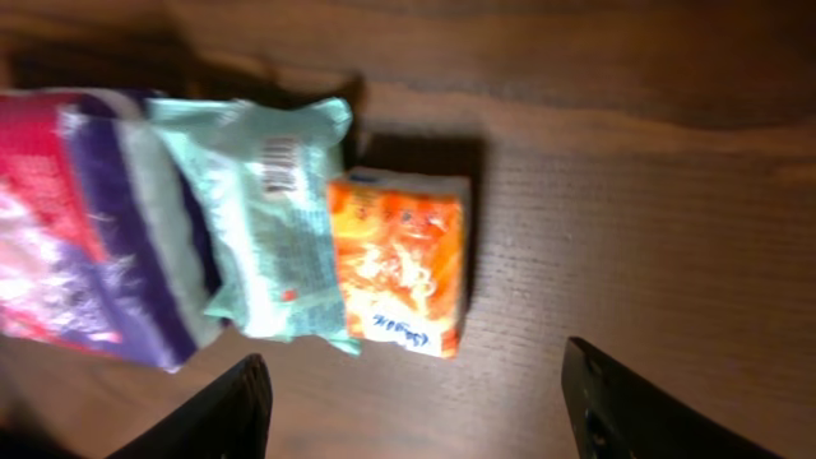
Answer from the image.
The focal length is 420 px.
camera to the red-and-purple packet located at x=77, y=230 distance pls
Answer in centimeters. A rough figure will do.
The red-and-purple packet located at x=77, y=230 sits about 16 cm away.
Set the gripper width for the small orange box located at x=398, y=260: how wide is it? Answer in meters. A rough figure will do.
I'd say 0.05 m.
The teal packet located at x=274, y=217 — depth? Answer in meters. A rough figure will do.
The camera is 0.16 m from the teal packet located at x=274, y=217.
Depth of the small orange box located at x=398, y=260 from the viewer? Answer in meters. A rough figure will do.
0.15 m, roughly.
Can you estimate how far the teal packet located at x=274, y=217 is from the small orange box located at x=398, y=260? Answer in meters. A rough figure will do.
About 0.05 m, straight-line.
